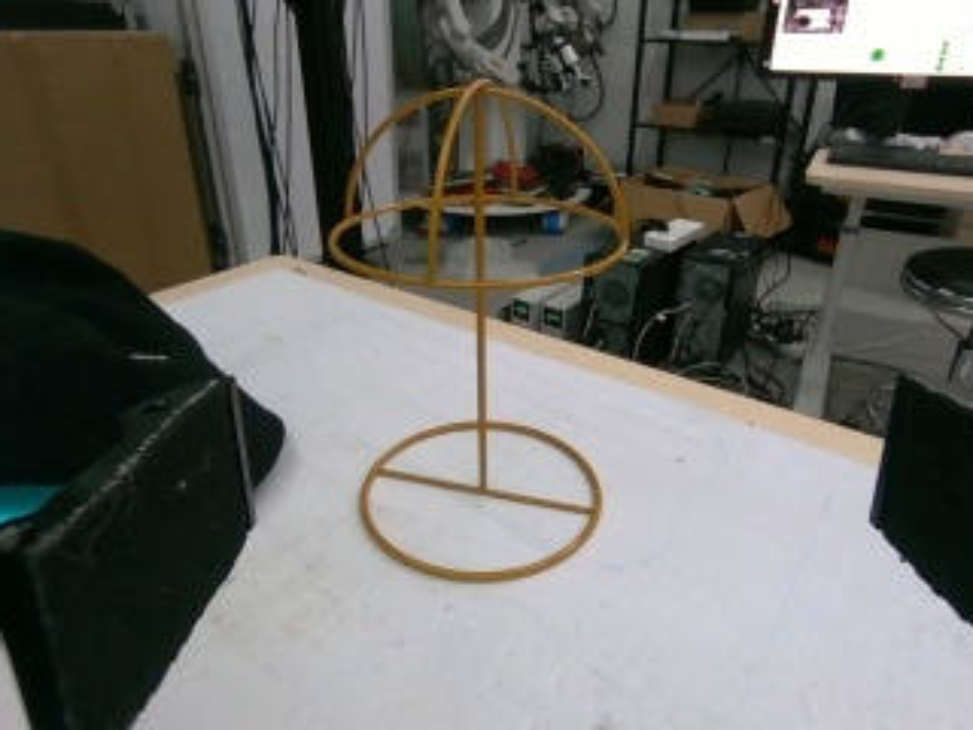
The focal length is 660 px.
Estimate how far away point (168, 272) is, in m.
1.836
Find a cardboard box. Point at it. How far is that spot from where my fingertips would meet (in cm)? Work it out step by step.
Where the fingertips would meet: pixel (541, 415), depth ~ 11.2 cm
Cardboard box: pixel (734, 205), depth ~ 243.9 cm
Ahead = object depth - fingertip depth = 243.9 - 11.2 = 232.7 cm
Right of the fingertips ~ 90.4 cm
Down from the fingertips ~ -60.5 cm
Straight-line distance = sqrt(ahead**2 + right**2 + down**2) = sqrt(232.7**2 + 90.4**2 + (-60.5)**2) = 256.9 cm
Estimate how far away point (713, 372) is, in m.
1.823
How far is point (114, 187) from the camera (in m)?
1.670
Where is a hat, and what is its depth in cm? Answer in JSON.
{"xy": [7, 354], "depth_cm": 34.3}
